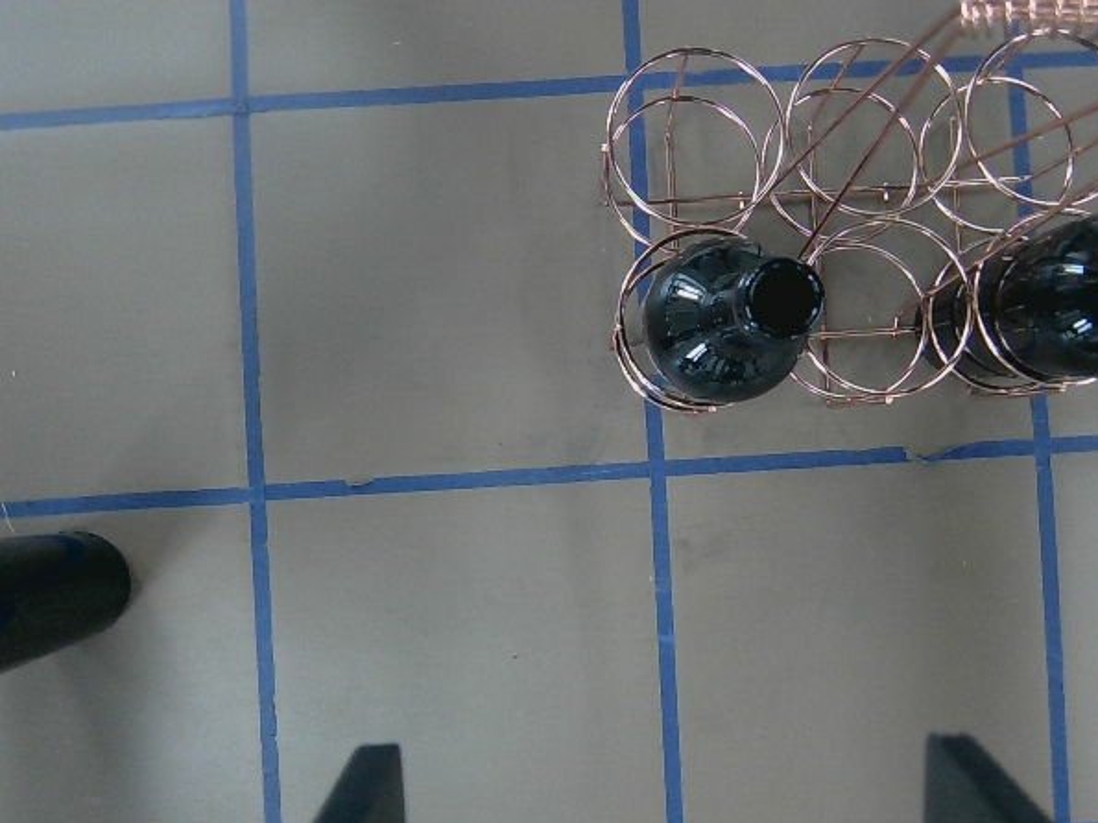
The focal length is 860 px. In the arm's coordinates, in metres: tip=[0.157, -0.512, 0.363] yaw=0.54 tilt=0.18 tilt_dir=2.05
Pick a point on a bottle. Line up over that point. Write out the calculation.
Bottle: at (724, 345)
Spot straight below the gripper: (611, 579)
Offset right in the image ≈ 0.043 m
Offset up in the image ≈ 0.107 m
Image right, in the arm's axes = (cos(yaw), sin(yaw)) = (cos(0.54), sin(0.54)) = (0.858, 0.514)
Image up, in the arm's axes = (-sin(yaw), cos(yaw)) = (-0.514, 0.858)
Move = offset right × image right + offset up × image up = 0.043 × (0.858, 0.514) + 0.107 × (-0.514, 0.858) = (-0.018, 0.114) m
Goal = tip + move = (0.157, -0.512) + (-0.018, 0.114) = (0.139, -0.398) m
Length of the move = √((-0.018)² + 0.114²) = 0.115 m
Lined up before the move (within 0.02 m)? 0.115 ≥ 0.02, so no
